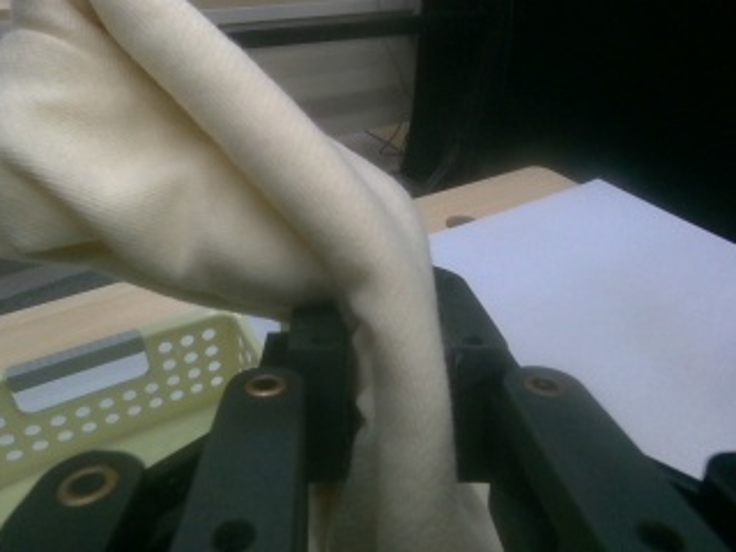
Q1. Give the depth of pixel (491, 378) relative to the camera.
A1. 8.0 centimetres or so.

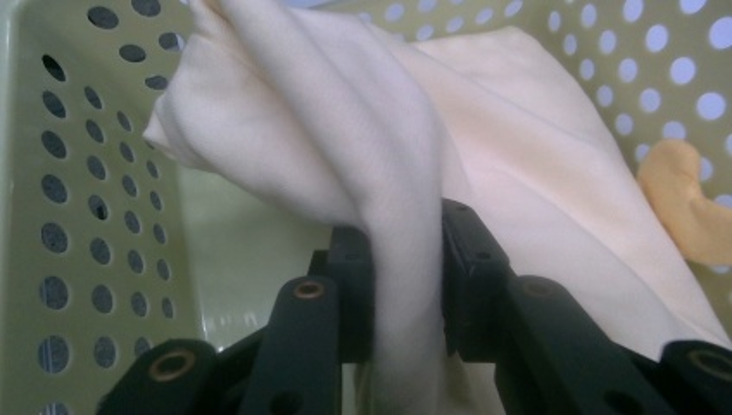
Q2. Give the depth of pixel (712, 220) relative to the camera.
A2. 12.4 centimetres or so.

